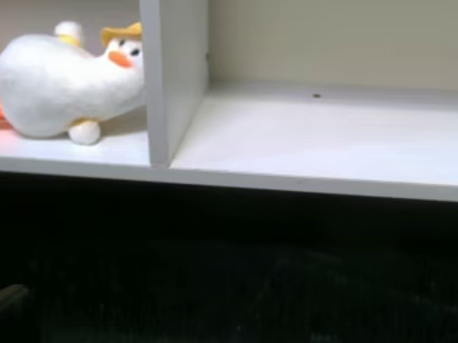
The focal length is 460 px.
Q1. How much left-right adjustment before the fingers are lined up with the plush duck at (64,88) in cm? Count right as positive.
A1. -13.5

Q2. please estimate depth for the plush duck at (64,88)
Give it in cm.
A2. 31.1

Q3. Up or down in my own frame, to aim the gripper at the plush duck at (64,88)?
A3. down

